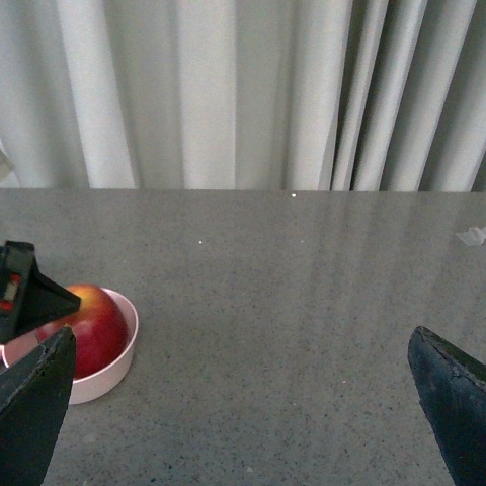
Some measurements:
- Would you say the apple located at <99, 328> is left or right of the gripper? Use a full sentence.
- The apple located at <99, 328> is positioned to the gripper's left.
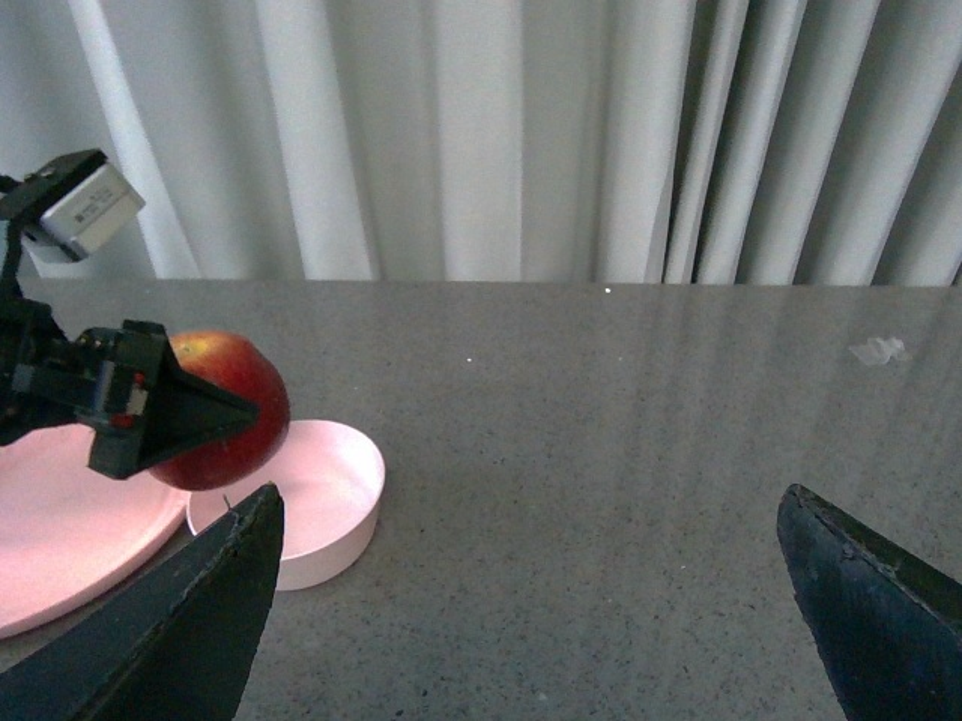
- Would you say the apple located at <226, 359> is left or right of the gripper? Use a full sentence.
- The apple located at <226, 359> is positioned to the gripper's left.
